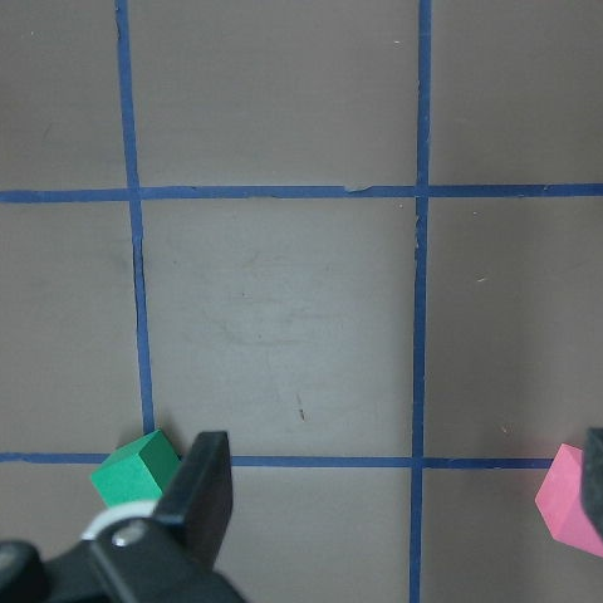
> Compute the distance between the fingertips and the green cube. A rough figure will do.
Distance from the fingertips to the green cube: 389 mm.
